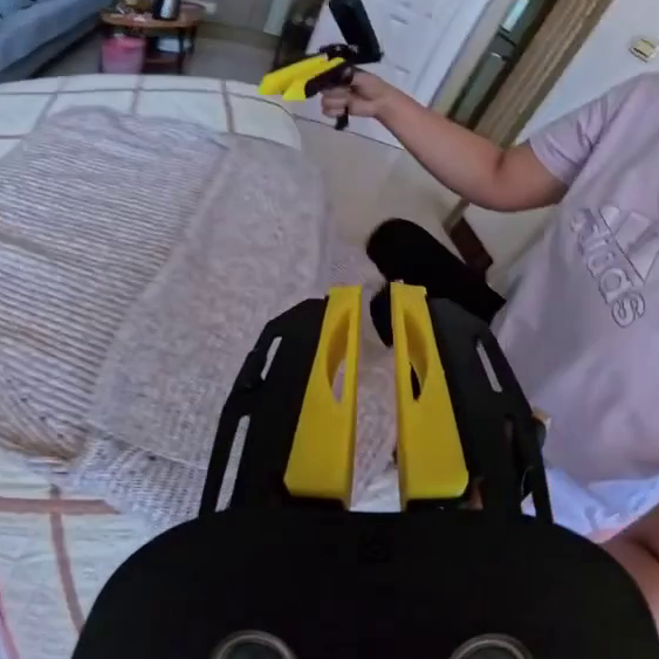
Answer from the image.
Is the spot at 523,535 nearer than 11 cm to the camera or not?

yes

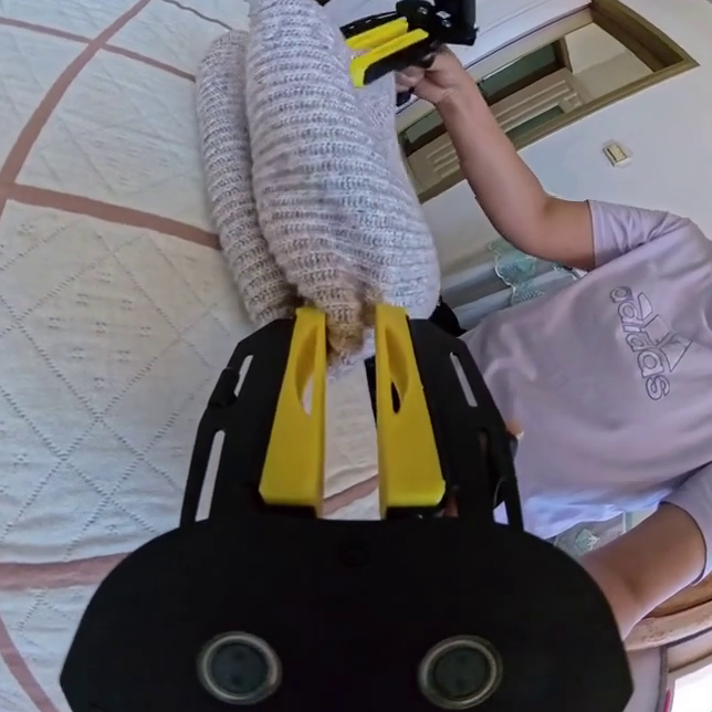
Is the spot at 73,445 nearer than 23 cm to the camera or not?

yes

